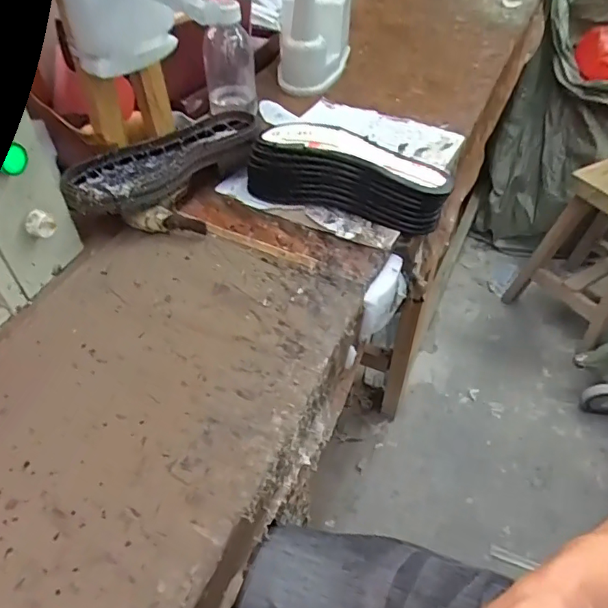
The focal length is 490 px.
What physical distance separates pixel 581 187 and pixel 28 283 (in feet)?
3.410

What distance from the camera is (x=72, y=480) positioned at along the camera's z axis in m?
0.376

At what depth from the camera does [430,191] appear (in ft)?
1.731

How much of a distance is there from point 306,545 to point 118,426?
0.656 feet

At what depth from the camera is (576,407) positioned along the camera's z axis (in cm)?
124.0

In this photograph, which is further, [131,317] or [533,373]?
[533,373]

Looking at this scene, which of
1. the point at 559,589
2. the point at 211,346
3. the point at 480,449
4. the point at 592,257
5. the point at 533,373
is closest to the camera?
the point at 559,589

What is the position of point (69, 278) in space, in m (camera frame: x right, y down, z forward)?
(-0.247, -0.027, 0.522)

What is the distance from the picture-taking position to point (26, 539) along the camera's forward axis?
34.7 centimetres

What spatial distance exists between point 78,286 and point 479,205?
1325mm

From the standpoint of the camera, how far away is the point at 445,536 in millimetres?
995

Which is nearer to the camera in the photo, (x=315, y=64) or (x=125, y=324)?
(x=125, y=324)

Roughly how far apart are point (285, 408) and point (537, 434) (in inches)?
37.17

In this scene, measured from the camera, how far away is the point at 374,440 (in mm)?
1137

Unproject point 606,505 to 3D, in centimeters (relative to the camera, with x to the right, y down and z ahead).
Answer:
(63.9, 42.6, 104.6)

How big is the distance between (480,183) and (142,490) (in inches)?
54.89

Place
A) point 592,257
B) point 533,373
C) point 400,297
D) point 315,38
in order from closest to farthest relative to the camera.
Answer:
1. point 400,297
2. point 315,38
3. point 533,373
4. point 592,257

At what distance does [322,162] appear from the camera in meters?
0.553

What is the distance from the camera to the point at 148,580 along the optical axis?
1.079 ft

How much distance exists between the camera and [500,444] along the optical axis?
3.729 feet

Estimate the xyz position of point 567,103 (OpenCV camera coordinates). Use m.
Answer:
(0.684, -0.522, 1.286)

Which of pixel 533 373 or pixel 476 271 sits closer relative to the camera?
pixel 533 373

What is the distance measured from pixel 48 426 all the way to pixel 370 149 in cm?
43.4
